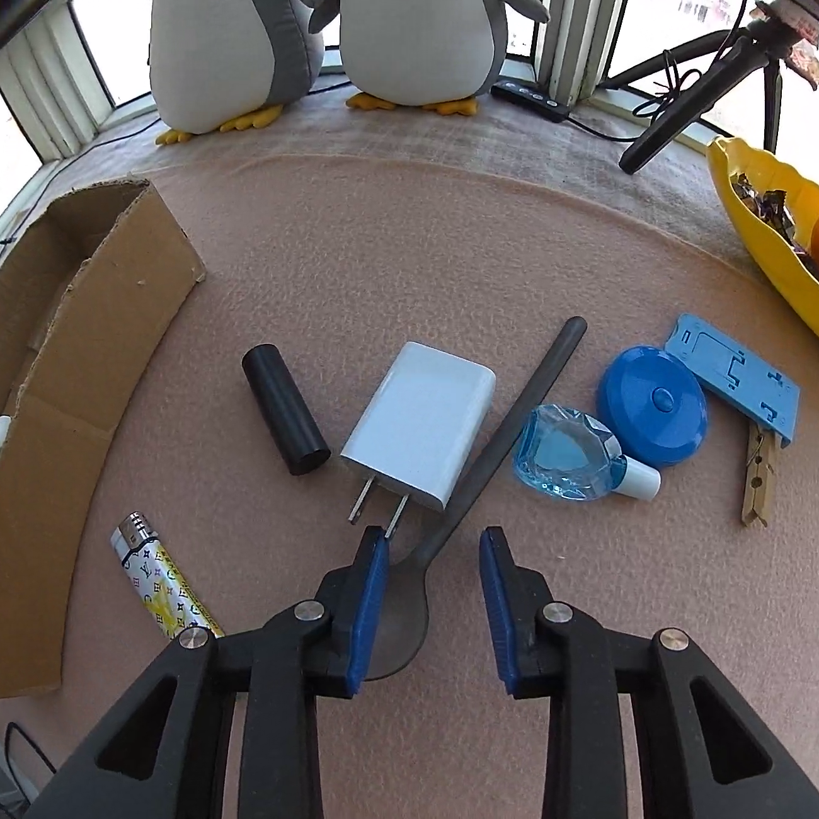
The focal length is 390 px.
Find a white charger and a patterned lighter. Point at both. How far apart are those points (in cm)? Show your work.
White charger: at (411, 441), depth: about 11.4 cm
Patterned lighter: at (166, 595), depth: about 11.4 cm
Offset in the image plane: about 11.2 cm
Depth offset = 11.4 - 11.4 = 0.0 cm
Distance = sqrt(offset in the image plane^2 + depth offset^2) = sqrt(11.2^2 + 0.0^2) = 11.2 cm
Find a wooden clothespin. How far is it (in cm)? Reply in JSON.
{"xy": [765, 441], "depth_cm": 12.9}
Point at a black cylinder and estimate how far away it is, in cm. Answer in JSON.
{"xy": [303, 447], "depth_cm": 12.6}
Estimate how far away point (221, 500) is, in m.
0.14
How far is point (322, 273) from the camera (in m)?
0.17
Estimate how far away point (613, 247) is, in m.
0.17
